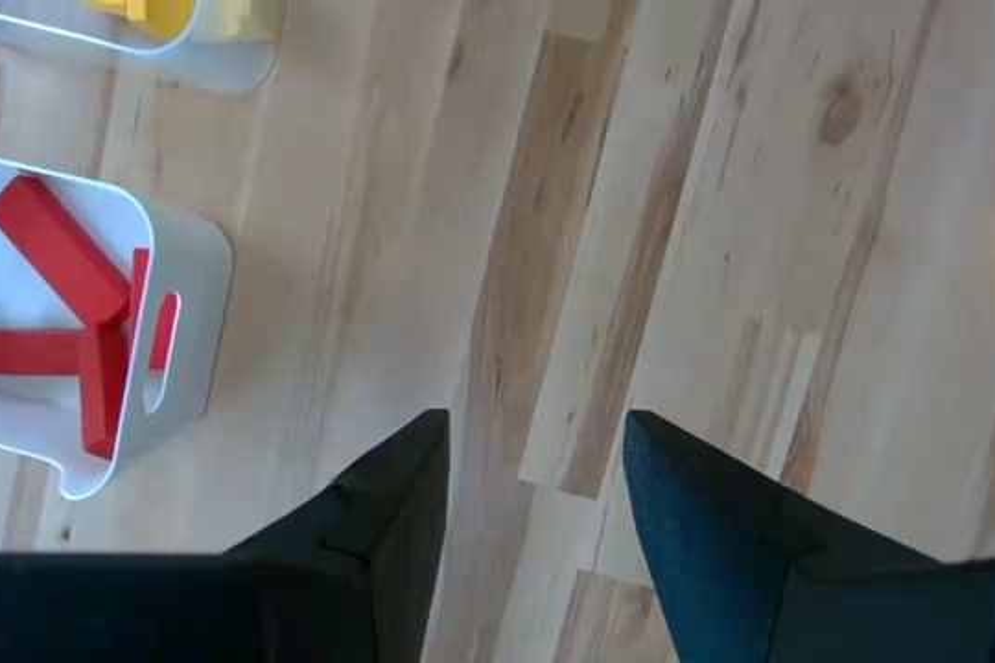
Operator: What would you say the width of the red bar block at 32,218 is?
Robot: 1.2 inches.
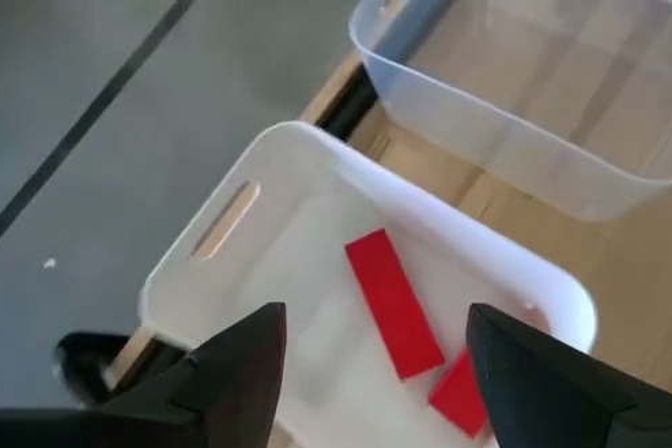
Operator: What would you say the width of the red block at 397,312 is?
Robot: 1.1 inches.
